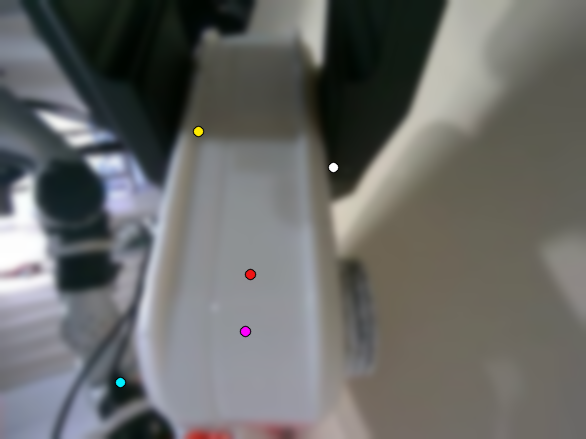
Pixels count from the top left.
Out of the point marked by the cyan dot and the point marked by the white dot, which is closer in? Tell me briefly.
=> Looks like the point marked by the white dot.
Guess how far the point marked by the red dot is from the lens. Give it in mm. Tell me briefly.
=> 58 millimeters.
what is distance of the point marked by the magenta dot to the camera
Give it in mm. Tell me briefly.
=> 57 millimeters, roughly.
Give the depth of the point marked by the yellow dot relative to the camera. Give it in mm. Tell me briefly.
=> Roughly 64 millimeters from the viewpoint.
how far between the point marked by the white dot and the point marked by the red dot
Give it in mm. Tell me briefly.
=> Roughly 29 millimeters.
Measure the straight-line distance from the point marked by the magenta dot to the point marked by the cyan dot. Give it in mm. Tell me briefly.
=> Best guess: 353 millimeters.
